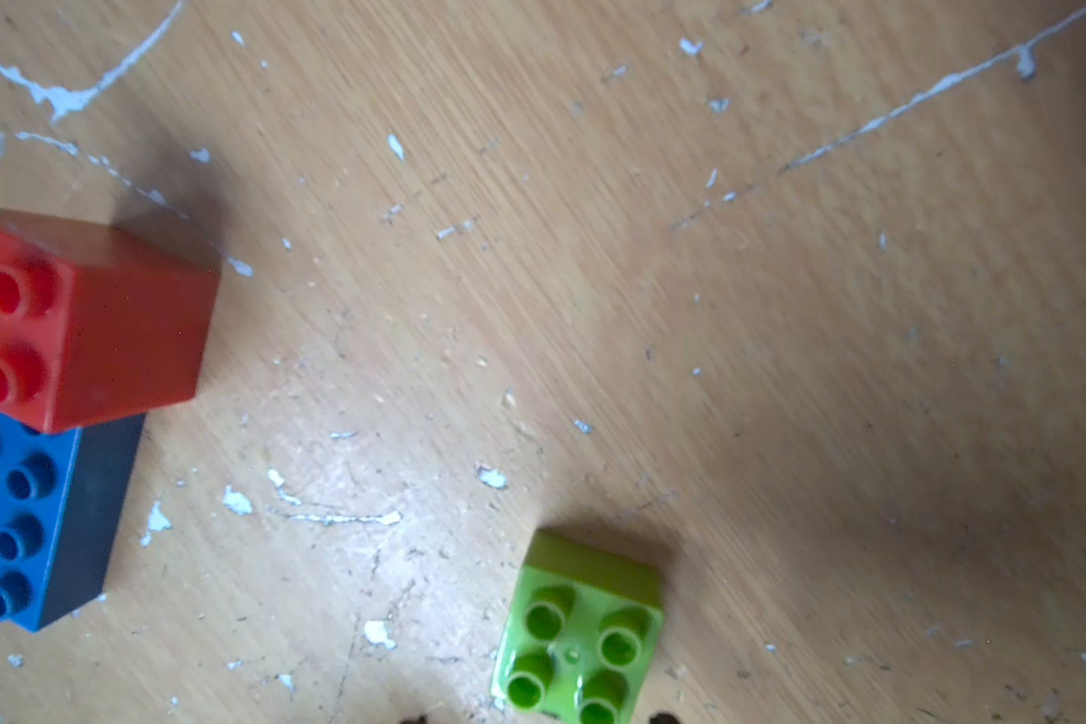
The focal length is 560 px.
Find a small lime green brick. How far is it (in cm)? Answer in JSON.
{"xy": [576, 636], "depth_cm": 11.8}
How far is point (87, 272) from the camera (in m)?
0.098
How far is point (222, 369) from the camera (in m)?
0.137
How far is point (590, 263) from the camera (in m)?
0.120
